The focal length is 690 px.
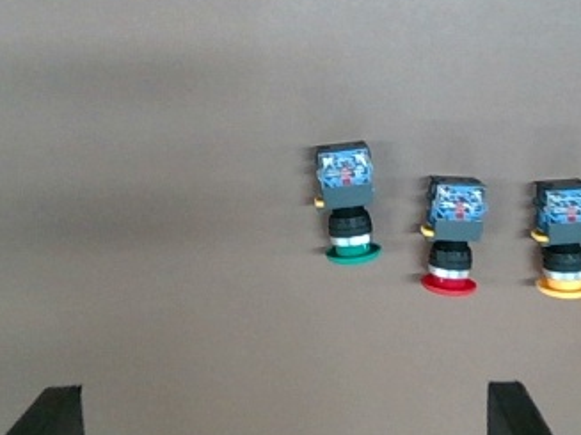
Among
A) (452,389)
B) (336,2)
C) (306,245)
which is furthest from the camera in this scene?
(452,389)

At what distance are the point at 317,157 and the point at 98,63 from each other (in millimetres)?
156

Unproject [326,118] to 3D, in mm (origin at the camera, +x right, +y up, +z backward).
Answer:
(24, 67, -460)

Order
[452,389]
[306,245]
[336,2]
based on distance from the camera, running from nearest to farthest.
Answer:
[336,2] → [306,245] → [452,389]

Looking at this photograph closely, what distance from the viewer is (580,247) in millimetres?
459

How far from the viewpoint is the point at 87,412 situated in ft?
1.723

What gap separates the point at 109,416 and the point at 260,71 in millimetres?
276

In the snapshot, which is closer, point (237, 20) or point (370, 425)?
point (237, 20)

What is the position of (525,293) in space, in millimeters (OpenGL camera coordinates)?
(170, -55, -496)

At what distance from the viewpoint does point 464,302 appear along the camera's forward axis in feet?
1.636

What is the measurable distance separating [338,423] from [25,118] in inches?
12.28

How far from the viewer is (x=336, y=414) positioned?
0.526 meters

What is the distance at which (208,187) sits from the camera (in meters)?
0.475

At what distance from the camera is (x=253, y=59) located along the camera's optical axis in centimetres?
44.8

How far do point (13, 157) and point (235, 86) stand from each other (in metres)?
0.157

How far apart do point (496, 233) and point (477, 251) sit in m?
0.019

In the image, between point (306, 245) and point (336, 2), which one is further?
point (306, 245)

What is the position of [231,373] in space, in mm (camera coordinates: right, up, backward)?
(-42, -112, -516)

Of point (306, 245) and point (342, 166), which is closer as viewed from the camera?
point (342, 166)

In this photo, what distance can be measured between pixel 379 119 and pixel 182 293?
0.606 feet

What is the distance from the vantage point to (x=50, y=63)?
1.476ft

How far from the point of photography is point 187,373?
51.6cm

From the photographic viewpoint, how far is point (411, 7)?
17.18 inches
